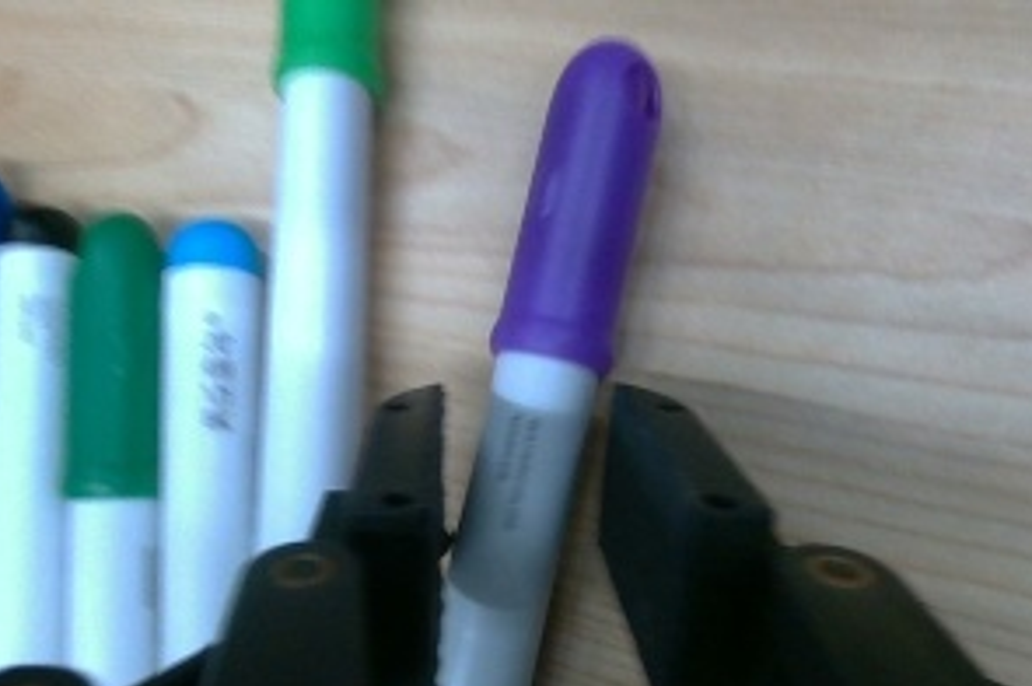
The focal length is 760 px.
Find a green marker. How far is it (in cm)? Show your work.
Position in the image: (120, 271)
Edge pixels: (68, 454), (155, 455)
Apparent size = √((155 − 68)² + (455 − 454)²) = 87 px
Physical size ≈ 1.4 cm
Distance from the camera = focal length × physical size ÷ apparent size = 760 × 1.4 ÷ 87 = 12.2 cm
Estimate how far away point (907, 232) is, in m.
0.107
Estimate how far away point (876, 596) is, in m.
0.065
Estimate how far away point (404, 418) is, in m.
0.092
